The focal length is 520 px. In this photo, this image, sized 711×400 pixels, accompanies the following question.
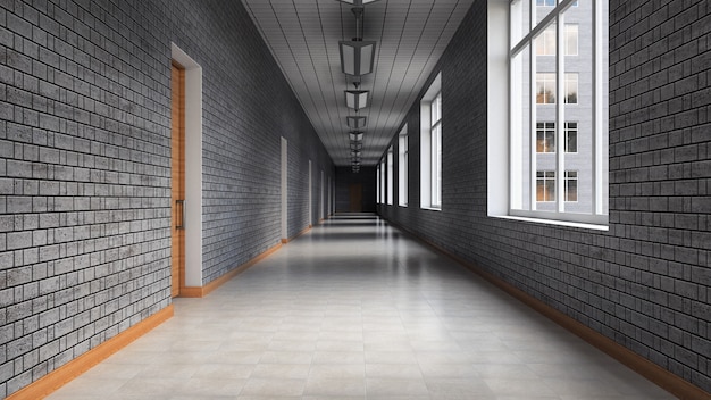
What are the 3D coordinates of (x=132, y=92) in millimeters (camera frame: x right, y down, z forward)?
(-1700, -817, 3955)

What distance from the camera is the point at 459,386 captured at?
293 cm

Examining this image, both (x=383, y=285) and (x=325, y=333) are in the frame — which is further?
(x=383, y=285)

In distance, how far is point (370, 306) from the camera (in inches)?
200

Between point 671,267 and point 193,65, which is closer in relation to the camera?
point 671,267

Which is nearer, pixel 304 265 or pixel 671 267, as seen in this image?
pixel 671 267

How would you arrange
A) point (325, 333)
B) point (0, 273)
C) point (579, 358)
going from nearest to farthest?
1. point (0, 273)
2. point (579, 358)
3. point (325, 333)

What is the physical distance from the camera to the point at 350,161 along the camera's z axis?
33.3 m

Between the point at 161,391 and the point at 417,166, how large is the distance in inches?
453

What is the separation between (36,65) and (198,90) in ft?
9.60

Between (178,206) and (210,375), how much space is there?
9.23ft

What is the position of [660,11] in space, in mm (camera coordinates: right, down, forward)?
(1771, -1092, 3016)

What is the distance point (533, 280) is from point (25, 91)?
440 cm

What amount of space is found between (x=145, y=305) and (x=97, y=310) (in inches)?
30.7

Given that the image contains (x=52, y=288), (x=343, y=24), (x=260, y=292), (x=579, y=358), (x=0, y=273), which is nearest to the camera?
(x=0, y=273)

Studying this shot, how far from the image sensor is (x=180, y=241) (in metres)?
5.61

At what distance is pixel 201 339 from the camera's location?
12.9ft

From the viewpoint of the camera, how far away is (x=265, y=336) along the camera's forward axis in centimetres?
398

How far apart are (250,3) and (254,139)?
2.11 m

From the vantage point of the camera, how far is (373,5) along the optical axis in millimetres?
7121

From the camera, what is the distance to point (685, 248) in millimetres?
2775

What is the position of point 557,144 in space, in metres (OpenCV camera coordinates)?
(1.93, -0.53, 4.96)

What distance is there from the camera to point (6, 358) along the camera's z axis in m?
2.49
